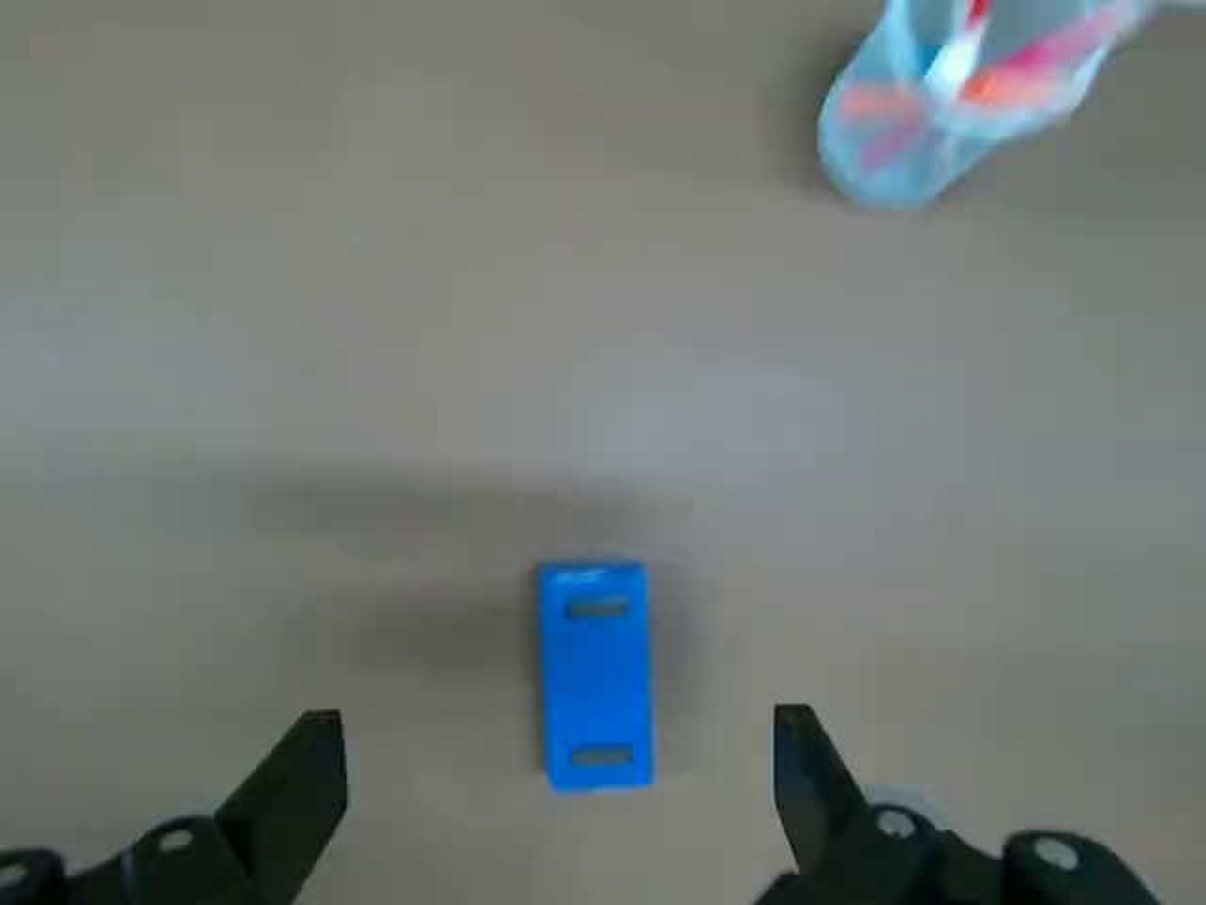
How broad is the eraser?
Roughly 5.4 centimetres.
Give me the longest visible dimension of the eraser.
Roughly 11.0 centimetres.
